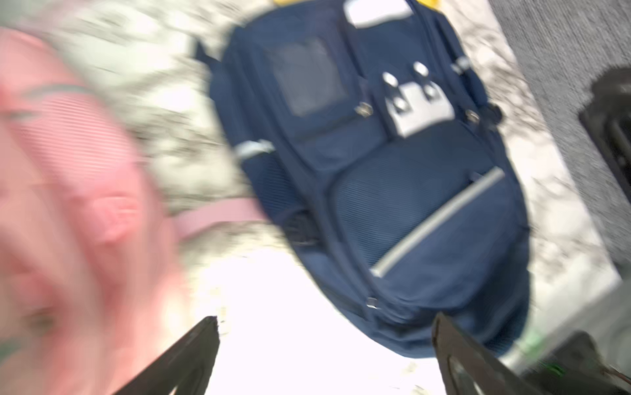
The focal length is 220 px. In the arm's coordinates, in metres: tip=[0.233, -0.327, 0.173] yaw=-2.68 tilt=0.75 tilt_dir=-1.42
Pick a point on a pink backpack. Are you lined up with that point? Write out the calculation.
Pink backpack: pixel (95, 310)
Where the gripper would land if lowered straight down: (279, 281)
Gap right in the image ≈ -0.140 m
Gap up in the image ≈ -0.011 m
Image right, in the arm's axes = (cos(yaw), sin(yaw)) = (cos(-2.68), sin(-2.68)) = (-0.895, -0.445)
Image up, in the arm's axes = (-sin(yaw), cos(yaw)) = (0.445, -0.895)
Move = gap right × image right + gap up × image up = -0.140 × (-0.895, -0.445) + (-0.011) × (0.445, -0.895) = (0.120, 0.072) m
New position = tip + move = (0.233, -0.327) + (0.120, 0.072) = (0.353, -0.255) m
Distance to move = √(0.120² + 0.072²) = 0.140 m
Lined up (within 0.02 m)? 0.140 ≥ 0.02, so no
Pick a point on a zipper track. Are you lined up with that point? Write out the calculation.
Zipper track: pixel (388, 261)
Where the gripper would land if lowered straight down: (279, 281)
Gap right in the image ≈ 0.102 m
Gap up in the image ≈ 0.022 m
Image right, in the arm's axes = (cos(yaw), sin(yaw)) = (cos(-2.68), sin(-2.68)) = (-0.895, -0.445)
Image up, in the arm's axes = (-sin(yaw), cos(yaw)) = (0.445, -0.895)
Move = gap right × image right + gap up × image up = 0.102 × (-0.895, -0.445) + 0.022 × (0.445, -0.895) = (-0.081, -0.065) m
New position = tip + move = (0.233, -0.327) + (-0.081, -0.065) = (0.152, -0.392) m
Distance to move = √((-0.081)² + (-0.065)²) = 0.104 m
Lined up (within 0.02 m)? 0.104 ≥ 0.02, so no
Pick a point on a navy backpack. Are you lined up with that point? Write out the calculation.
Navy backpack: pixel (360, 118)
Where the gripper would land if lowered straight down: (279, 281)
Gap right in the image ≈ 0.082 m
Gap up in the image ≈ 0.172 m
Image right, in the arm's axes = (cos(yaw), sin(yaw)) = (cos(-2.68), sin(-2.68)) = (-0.895, -0.445)
Image up, in the arm's axes = (-sin(yaw), cos(yaw)) = (0.445, -0.895)
Move = gap right × image right + gap up × image up = 0.082 × (-0.895, -0.445) + 0.172 × (0.445, -0.895) = (0.003, -0.190) m
New position = tip + move = (0.233, -0.327) + (0.003, -0.190) = (0.236, -0.517) m
Distance to move = √(0.003² + (-0.190)²) = 0.190 m
Lined up (within 0.02 m)? 0.190 ≥ 0.02, so no
